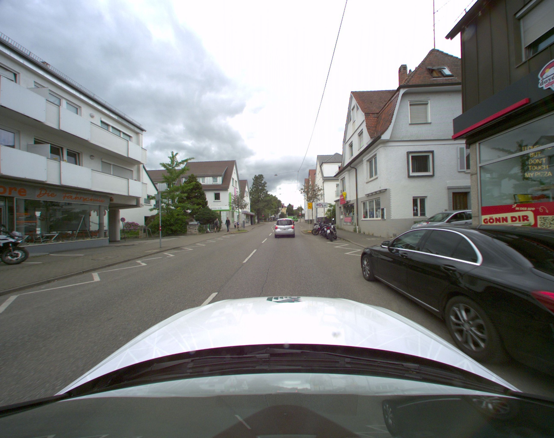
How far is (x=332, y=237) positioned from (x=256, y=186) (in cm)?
6363

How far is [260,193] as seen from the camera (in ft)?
244

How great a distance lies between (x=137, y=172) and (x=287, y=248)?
14.9 meters

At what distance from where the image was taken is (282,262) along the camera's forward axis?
7340 mm

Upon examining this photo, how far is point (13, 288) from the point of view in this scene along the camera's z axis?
525 centimetres

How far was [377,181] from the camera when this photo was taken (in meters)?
13.7

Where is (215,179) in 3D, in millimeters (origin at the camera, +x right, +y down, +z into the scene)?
(-11201, -6365, 35455)

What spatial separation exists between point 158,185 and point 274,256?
3663 centimetres

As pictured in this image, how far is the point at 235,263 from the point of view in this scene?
7181 millimetres

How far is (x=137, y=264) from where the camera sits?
307 inches

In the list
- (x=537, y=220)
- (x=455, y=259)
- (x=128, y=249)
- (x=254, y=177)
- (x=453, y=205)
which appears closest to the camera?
(x=455, y=259)

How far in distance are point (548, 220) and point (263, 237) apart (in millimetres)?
15201

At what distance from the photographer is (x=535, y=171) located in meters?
6.66

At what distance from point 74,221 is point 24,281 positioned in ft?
36.1

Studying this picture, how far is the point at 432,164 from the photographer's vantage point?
42.2ft

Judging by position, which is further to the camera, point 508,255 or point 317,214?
point 317,214

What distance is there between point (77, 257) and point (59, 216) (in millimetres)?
8456

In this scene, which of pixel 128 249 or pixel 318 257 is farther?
pixel 128 249

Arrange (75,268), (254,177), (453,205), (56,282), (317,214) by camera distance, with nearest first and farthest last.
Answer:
(56,282)
(75,268)
(453,205)
(317,214)
(254,177)

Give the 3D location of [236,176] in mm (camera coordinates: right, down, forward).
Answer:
(-8778, -7960, 40926)

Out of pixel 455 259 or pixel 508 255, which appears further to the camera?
pixel 455 259

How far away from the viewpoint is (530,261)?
6.62 feet

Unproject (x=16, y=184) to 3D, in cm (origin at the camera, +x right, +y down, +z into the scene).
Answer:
(-1196, -150, 939)
